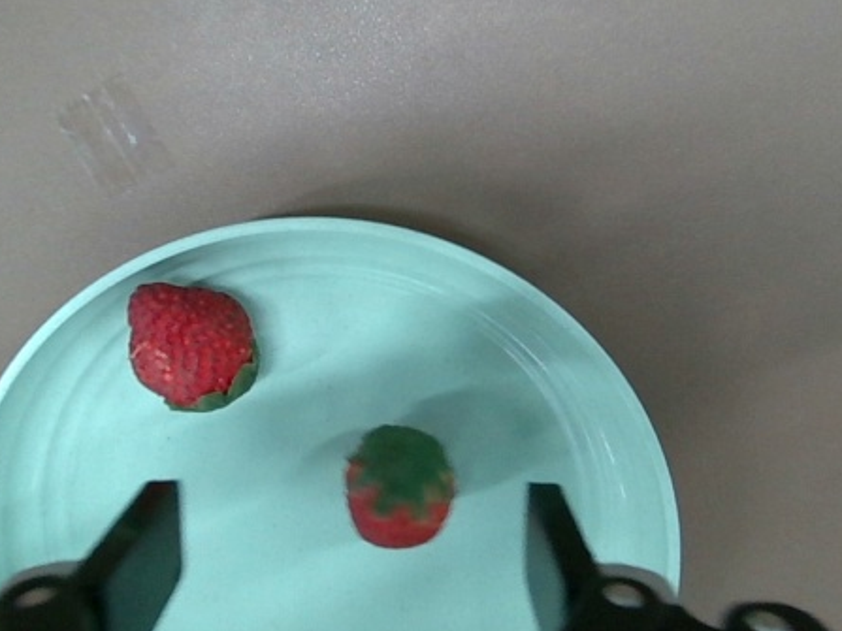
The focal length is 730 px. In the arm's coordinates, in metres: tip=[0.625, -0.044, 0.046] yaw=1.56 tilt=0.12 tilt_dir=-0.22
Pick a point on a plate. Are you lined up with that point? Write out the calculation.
Plate: at (387, 324)
Going straight down, the gripper lands at: (368, 412)
Gap right in the image ≈ 0.006 m
Gap up in the image ≈ 0.027 m
Image right, in the arm's axes = (cos(yaw), sin(yaw)) = (cos(1.56), sin(1.56)) = (0.011, 1.000)
Image up, in the arm's axes = (-sin(yaw), cos(yaw)) = (-1.000, 0.011)
Move = gap right · image right + gap up · image up = 0.006 · (0.011, 1.000) + 0.027 · (-1.000, 0.011) = (-0.027, 0.006) m
Target = tip + move = (0.625, -0.044) + (-0.027, 0.006) = (0.598, -0.038) m
Distance to move = √((-0.027)² + 0.006²) = 0.028 m
Lined up (within 0.02 m)? 0.028 ≥ 0.02, so no
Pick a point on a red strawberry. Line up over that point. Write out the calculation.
Red strawberry: at (194, 356)
Going straight down, the gripper lands at: (368, 412)
Gap right in the image ≈ -0.040 m
Gap up in the image ≈ 0.029 m
Image right, in the arm's axes = (cos(yaw), sin(yaw)) = (cos(1.56), sin(1.56)) = (0.011, 1.000)
Image up, in the arm's axes = (-sin(yaw), cos(yaw)) = (-1.000, 0.011)
Move = gap right · image right + gap up · image up = -0.040 · (0.011, 1.000) + 0.029 · (-1.000, 0.011) = (-0.029, -0.040) m
Target = tip + move = (0.625, -0.044) + (-0.029, -0.040) = (0.596, -0.084) m
Distance to move = √((-0.029)² + (-0.040)²) = 0.049 m
Lined up already (within 0.02 m)? 0.049 ≥ 0.02, so no
